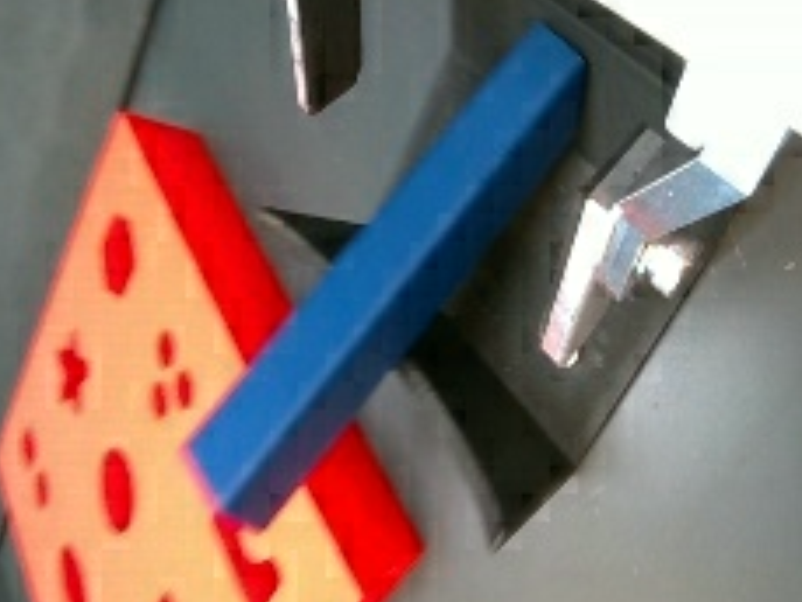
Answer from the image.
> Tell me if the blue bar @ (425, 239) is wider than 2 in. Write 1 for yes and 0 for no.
0
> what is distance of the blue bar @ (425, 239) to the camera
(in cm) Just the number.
16.4
